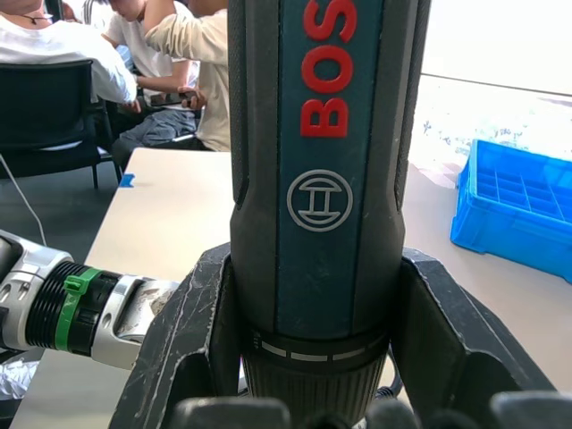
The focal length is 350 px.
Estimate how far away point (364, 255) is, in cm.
6.5
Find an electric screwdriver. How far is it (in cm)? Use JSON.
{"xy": [324, 71], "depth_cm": 5.7}
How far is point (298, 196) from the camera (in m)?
0.062
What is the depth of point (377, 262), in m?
0.067
